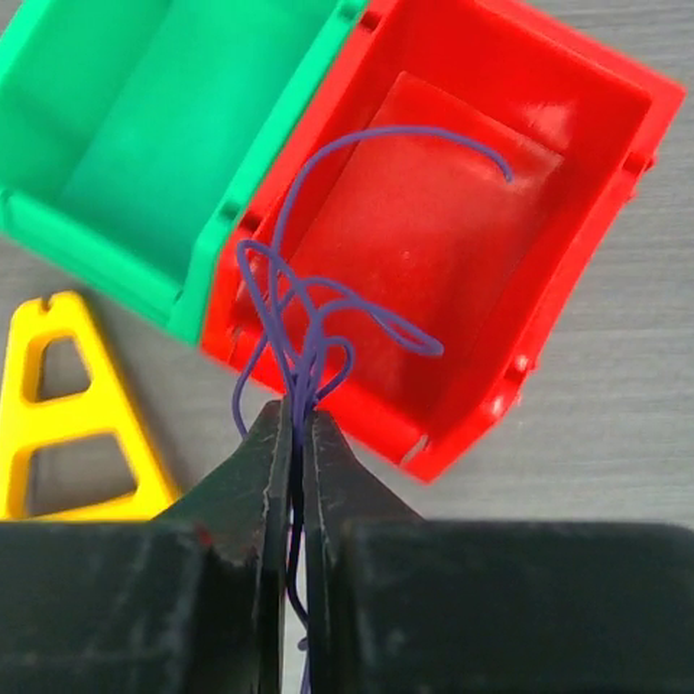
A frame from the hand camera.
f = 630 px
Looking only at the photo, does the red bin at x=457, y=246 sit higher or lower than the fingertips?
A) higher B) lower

A

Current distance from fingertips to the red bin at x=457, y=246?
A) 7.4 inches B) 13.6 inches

A

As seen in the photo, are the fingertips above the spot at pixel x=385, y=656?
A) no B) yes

B

